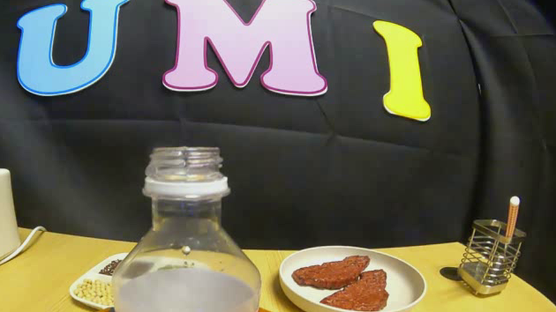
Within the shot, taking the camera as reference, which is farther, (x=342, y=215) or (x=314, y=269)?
(x=342, y=215)

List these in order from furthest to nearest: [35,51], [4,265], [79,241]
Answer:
[35,51]
[79,241]
[4,265]

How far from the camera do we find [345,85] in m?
0.596

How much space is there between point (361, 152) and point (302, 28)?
1.060ft

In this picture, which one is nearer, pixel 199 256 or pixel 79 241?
pixel 199 256

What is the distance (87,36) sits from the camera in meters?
0.488

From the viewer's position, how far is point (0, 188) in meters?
0.273

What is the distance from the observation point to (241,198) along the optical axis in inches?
22.01

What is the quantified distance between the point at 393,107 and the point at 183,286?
64.1 centimetres

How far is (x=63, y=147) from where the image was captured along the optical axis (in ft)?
1.590

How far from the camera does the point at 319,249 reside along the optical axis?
1.295 ft

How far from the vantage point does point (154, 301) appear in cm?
8.0

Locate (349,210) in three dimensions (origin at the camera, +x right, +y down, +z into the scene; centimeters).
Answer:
(16.1, 12.6, 60.8)

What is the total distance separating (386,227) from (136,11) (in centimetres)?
78.3

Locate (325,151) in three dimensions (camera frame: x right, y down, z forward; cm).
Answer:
(9.8, -1.3, 59.0)

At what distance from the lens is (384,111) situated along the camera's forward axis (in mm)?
616

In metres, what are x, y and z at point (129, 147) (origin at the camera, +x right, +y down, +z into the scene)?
(-0.287, -0.025, 0.514)

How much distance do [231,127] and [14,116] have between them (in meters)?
0.508

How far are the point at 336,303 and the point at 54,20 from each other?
2.707 ft

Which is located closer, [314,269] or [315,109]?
[314,269]

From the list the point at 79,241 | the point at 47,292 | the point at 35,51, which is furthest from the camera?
the point at 35,51

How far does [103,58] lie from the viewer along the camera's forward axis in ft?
1.630

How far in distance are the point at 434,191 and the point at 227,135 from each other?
0.533 m
